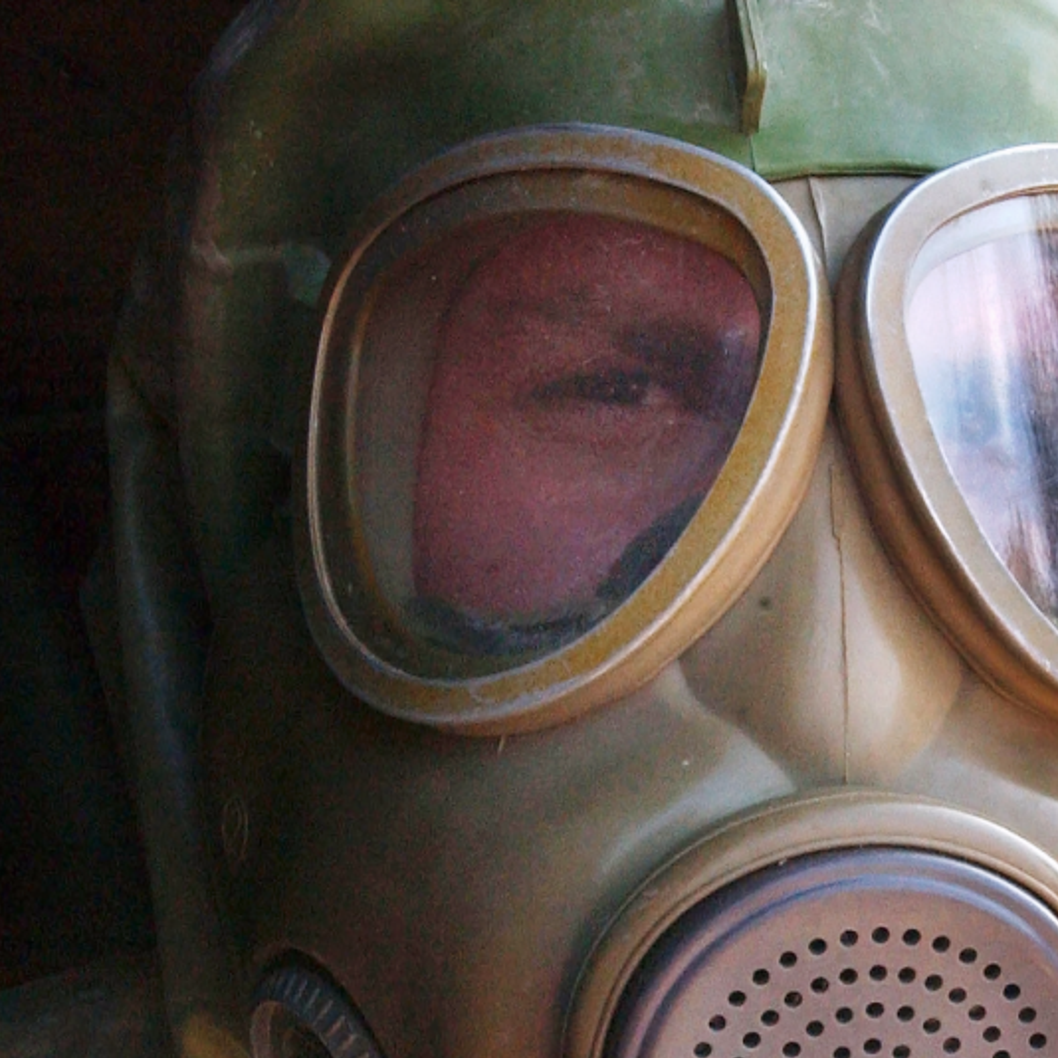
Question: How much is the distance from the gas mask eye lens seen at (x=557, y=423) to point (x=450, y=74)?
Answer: approx. 2.5 inches

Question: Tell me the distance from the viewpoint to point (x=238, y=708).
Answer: approx. 19.9 inches

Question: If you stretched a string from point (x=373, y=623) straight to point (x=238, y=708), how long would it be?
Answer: approx. 1.8 inches

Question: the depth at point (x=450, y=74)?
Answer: approx. 19.4 inches

